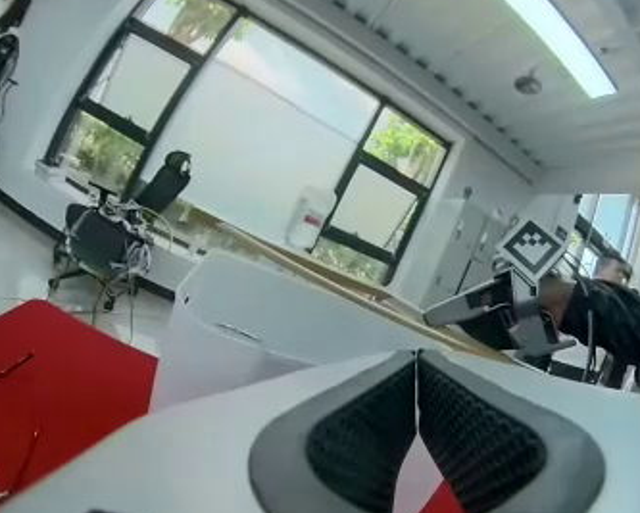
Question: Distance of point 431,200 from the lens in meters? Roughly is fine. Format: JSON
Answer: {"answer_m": 3.1}

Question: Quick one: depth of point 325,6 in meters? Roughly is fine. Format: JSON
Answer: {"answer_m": 2.2}

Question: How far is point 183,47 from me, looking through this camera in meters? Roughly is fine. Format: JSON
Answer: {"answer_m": 2.6}

